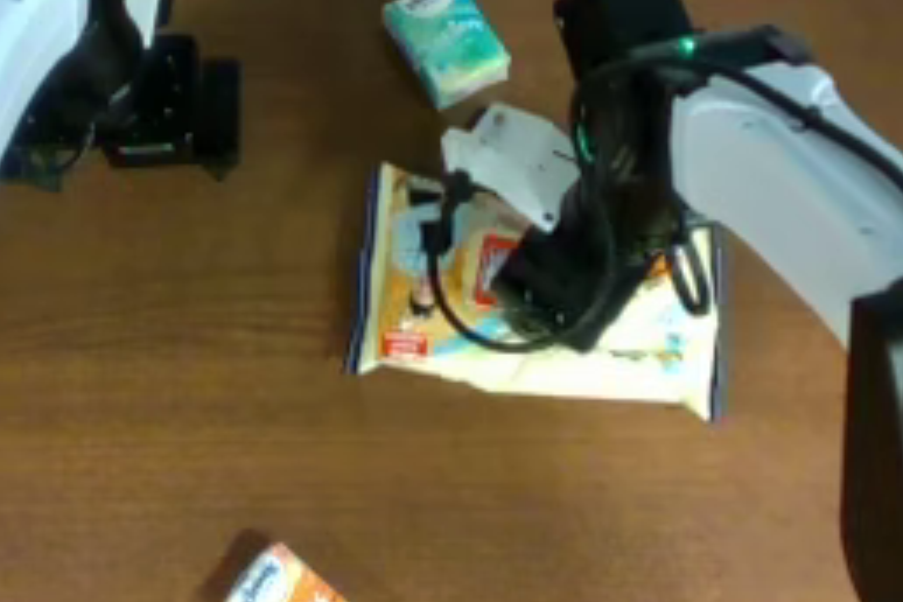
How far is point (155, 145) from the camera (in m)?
0.834
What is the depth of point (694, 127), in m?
0.666
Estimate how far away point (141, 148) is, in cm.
83.5
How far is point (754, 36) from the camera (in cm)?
70.5
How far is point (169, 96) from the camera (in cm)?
83.9
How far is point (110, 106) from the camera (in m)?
0.811
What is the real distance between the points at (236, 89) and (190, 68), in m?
0.029
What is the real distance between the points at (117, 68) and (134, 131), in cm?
5.1
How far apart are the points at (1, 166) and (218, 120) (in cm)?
12.1
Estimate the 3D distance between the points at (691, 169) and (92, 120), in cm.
30.6
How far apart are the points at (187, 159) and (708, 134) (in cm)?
29.2
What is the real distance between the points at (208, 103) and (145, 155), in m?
0.047
